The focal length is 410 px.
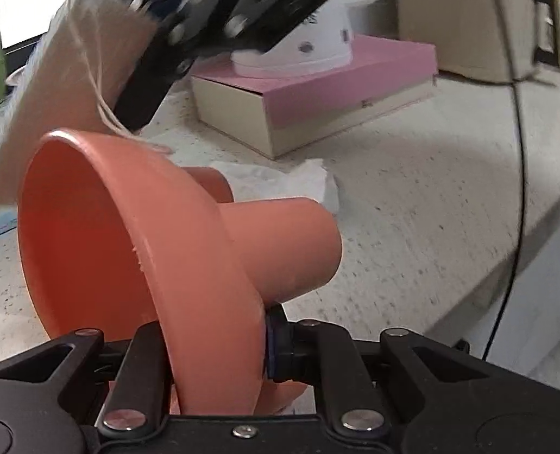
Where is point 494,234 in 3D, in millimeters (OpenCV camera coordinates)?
(151, 7, 258)

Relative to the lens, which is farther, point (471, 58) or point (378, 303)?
point (471, 58)

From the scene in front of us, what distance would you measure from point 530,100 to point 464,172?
0.248 metres

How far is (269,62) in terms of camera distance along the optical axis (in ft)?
1.263

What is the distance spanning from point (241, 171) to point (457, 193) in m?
0.180

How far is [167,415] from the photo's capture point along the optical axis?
6.3cm

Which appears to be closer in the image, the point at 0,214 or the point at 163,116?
the point at 0,214

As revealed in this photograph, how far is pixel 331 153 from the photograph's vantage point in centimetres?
38.3

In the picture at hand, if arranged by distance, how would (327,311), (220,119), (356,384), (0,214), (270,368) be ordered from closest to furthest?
(356,384)
(270,368)
(327,311)
(0,214)
(220,119)

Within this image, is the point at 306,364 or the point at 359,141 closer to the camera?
the point at 306,364

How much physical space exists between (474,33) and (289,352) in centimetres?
55.7

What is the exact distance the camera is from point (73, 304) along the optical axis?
0.158 meters

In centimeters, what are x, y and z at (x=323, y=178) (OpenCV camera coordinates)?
(3.2, -3.5, 29.8)

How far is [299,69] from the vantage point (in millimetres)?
382

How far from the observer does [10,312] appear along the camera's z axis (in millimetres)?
243

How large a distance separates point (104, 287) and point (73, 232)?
1.04 inches

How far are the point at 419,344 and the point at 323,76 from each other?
0.332 metres

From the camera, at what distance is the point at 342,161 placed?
36.7cm

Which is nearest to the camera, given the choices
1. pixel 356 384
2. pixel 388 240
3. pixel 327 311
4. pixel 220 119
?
pixel 356 384

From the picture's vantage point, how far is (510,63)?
0.482 metres

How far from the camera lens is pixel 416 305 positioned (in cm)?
21.9

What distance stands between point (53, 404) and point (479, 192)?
321mm

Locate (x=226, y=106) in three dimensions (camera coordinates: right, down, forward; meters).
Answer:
(-0.057, -0.130, 0.422)
